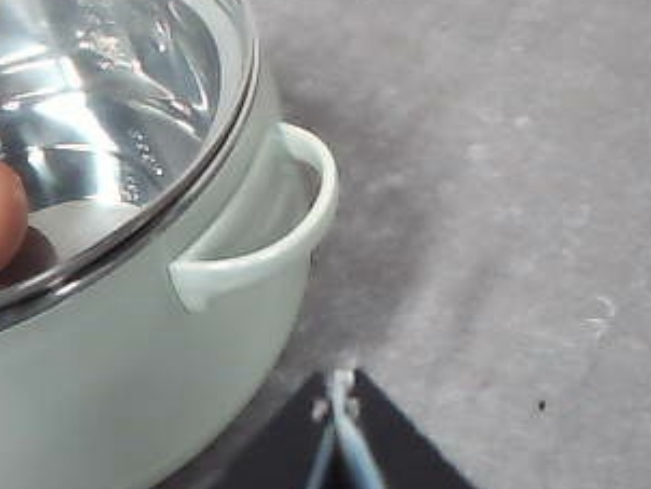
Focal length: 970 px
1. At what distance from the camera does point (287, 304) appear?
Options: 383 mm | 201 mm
383 mm
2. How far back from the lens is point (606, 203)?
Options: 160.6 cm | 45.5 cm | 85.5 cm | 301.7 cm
45.5 cm
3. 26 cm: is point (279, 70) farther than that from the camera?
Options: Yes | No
Yes
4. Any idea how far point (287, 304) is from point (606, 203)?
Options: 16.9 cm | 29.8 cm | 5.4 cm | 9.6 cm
16.9 cm
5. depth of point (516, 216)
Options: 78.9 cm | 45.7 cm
45.7 cm
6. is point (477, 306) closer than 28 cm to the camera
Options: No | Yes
No
